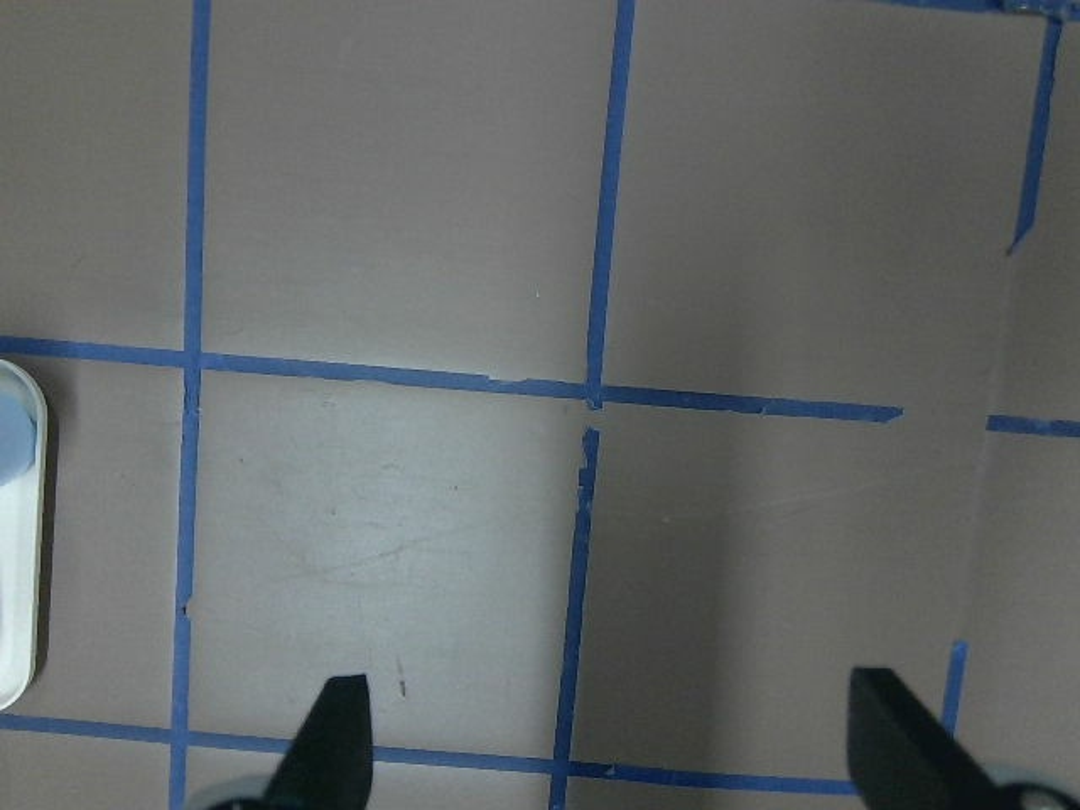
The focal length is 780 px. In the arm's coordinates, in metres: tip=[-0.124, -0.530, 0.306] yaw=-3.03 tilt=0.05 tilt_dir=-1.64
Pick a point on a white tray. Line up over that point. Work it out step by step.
White tray: at (24, 493)
Spot straight below the gripper: (565, 467)
Gap right in the picture ~ -0.322 m
Gap up in the picture ~ -0.008 m
Picture right, in the arm's axes = (cos(yaw), sin(yaw)) = (cos(-3.03), sin(-3.03)) = (-0.994, -0.111)
Picture up, in the arm's axes = (-sin(yaw), cos(yaw)) = (0.111, -0.994)
Move = gap right * picture right + gap up * picture up = -0.322 * (-0.994, -0.111) + (-0.008) * (0.111, -0.994) = (0.319, 0.044) m
New position = tip + move = (-0.124, -0.530) + (0.319, 0.044) = (0.195, -0.486) m
Distance to move = sqrt(0.319**2 + 0.044**2) = 0.322 m
Lined up before the move (within 0.02 m)? 0.322 >= 0.02, so no
